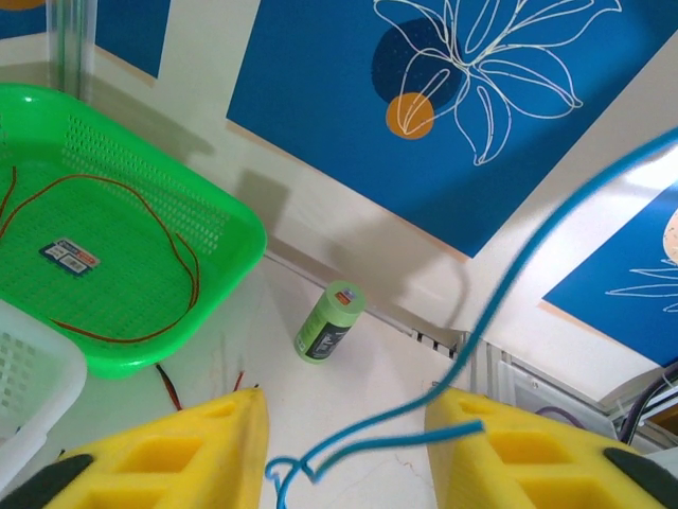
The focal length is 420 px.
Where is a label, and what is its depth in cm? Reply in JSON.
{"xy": [61, 251], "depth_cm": 47.2}
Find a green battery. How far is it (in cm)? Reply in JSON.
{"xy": [340, 306], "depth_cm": 46.0}
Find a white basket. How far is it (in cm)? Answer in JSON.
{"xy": [43, 370], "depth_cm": 31.3}
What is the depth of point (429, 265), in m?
0.65
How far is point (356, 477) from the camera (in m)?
0.45
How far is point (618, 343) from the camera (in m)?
0.64
